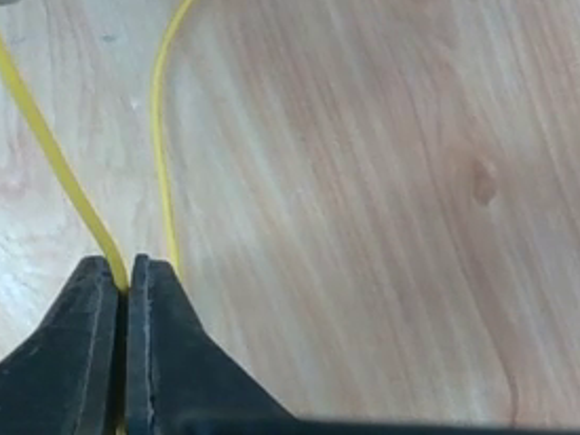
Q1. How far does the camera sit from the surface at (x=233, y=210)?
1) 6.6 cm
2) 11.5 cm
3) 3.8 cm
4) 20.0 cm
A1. 4

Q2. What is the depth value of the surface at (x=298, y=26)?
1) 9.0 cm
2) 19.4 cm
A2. 2

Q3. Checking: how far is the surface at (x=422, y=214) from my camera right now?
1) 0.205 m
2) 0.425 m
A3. 1

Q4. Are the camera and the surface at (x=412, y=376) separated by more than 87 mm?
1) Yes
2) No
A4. 1

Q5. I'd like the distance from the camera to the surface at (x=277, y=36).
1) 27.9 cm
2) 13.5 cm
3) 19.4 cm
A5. 3

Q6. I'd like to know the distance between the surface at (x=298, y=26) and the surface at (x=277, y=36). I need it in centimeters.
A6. 0.5 cm

